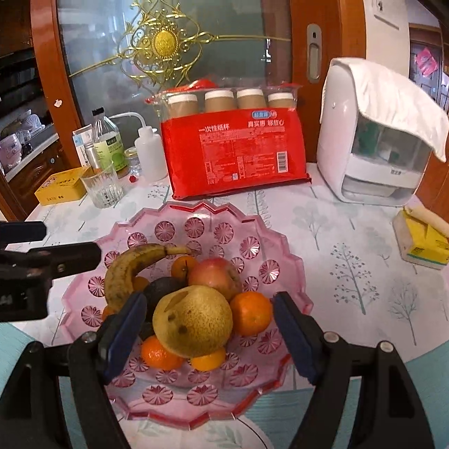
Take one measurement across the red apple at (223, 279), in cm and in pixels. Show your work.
Actual span: about 5.9 cm
Opposite edges: (193, 266), (242, 287)
Span in pixels = sqrt((242 - 193)^2 + (287 - 266)^2) = 53 px
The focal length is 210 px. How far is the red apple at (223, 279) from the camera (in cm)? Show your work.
Depth = focal length * actual span / span in pixels = 210 * 5.9 / 53 = 23.4 cm
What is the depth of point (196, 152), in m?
0.349
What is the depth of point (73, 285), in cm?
21.6
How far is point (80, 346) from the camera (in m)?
0.066
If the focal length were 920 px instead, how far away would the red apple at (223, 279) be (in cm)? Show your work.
Depth = focal length * actual span / span in pixels = 920 * 5.9 / 53 = 102.4 cm
